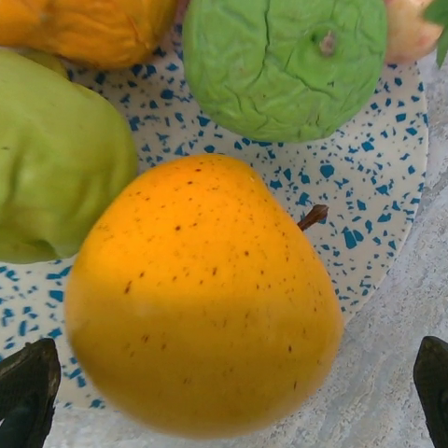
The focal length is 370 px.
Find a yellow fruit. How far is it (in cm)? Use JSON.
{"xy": [203, 300], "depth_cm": 7.5}
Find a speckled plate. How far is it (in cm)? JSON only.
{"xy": [367, 177], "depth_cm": 16.3}
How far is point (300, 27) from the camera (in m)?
0.10
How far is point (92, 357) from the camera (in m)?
0.08
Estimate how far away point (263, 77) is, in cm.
10.8
